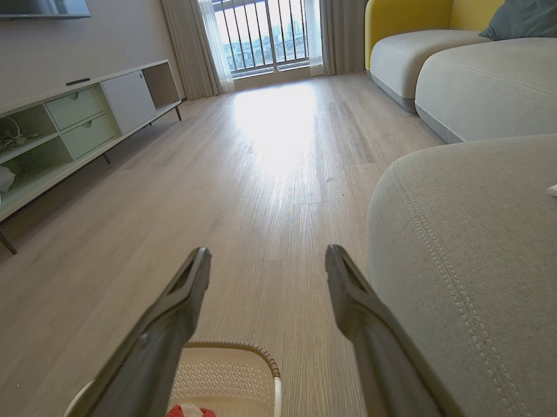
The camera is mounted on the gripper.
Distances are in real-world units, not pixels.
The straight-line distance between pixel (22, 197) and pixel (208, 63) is 2.8 metres.
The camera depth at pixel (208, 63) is 3.4 metres.
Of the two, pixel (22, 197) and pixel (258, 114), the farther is pixel (258, 114).
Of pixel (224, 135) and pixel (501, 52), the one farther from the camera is pixel (224, 135).
